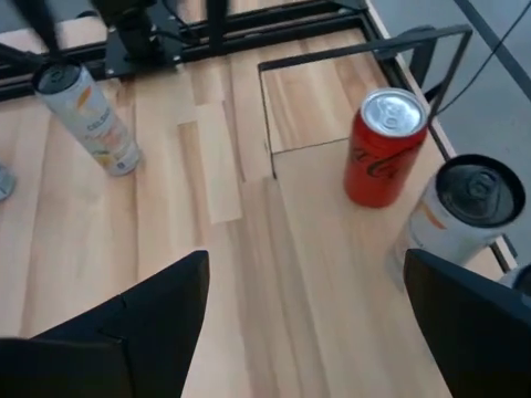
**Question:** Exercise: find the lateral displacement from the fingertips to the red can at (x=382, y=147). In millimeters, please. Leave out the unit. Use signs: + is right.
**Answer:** 78

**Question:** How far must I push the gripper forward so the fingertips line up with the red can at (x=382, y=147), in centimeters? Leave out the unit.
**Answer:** 20.7

